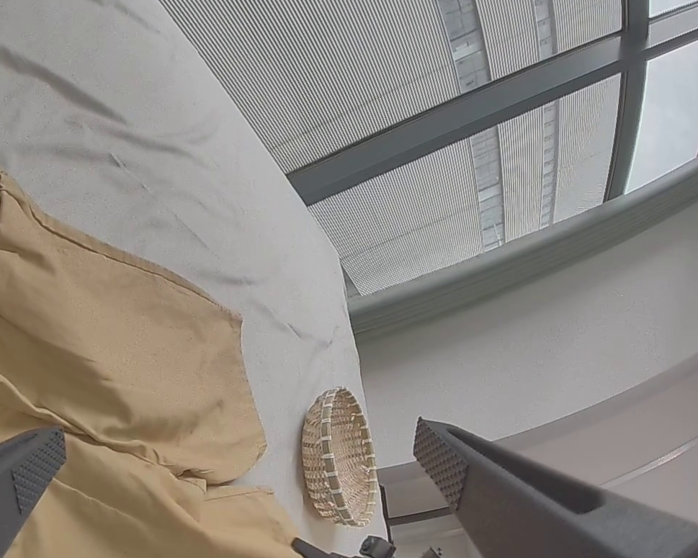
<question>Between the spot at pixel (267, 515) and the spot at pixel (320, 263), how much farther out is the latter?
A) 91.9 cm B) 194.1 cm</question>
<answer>A)</answer>
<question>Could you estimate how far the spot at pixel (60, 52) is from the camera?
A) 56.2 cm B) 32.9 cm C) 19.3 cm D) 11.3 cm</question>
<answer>B)</answer>
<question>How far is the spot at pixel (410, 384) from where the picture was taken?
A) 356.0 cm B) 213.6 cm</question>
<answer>B)</answer>
